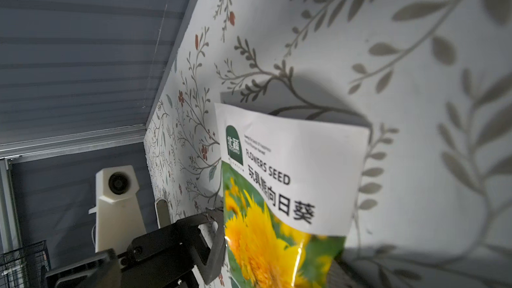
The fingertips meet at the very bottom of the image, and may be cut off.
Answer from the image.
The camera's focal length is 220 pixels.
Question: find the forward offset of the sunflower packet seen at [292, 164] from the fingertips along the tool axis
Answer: Close to 19 mm.

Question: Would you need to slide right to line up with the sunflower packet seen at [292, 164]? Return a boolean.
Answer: True

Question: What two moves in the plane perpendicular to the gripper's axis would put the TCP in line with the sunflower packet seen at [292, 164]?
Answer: The gripper should go 27 mm to the right and 40 mm up.

